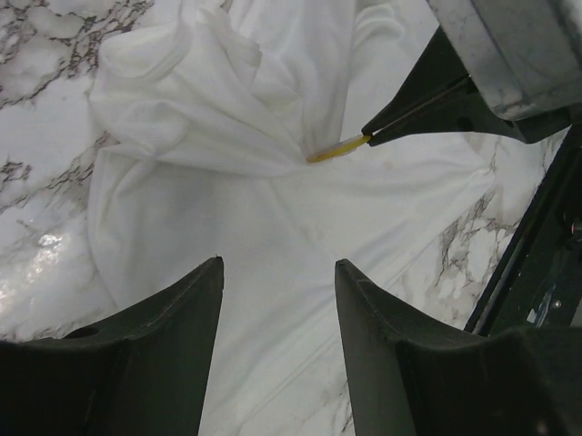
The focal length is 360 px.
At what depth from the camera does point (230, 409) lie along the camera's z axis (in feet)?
0.783

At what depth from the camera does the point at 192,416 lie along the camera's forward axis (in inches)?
4.03

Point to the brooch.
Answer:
(338, 148)

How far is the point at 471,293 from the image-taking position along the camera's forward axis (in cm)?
35.6

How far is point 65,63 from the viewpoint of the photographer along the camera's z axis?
0.640 ft

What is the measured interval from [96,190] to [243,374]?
151 millimetres

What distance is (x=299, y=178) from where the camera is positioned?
0.262 meters

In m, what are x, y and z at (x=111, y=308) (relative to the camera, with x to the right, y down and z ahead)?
(-0.106, 0.050, 0.206)

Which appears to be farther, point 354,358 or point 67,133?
point 67,133

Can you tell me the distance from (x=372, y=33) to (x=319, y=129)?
0.102m

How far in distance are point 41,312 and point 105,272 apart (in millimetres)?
36

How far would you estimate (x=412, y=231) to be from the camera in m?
0.315

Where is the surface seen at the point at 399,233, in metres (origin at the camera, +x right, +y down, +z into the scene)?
(0.092, 0.010, 0.307)

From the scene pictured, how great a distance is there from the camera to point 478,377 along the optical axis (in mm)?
41

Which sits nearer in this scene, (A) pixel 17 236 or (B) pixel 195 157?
(A) pixel 17 236

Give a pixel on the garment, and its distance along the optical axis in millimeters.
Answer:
[274, 209], 252 millimeters

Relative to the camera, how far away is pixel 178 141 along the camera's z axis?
223 mm

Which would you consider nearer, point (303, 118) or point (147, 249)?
point (147, 249)

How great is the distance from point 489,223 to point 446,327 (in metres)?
0.336
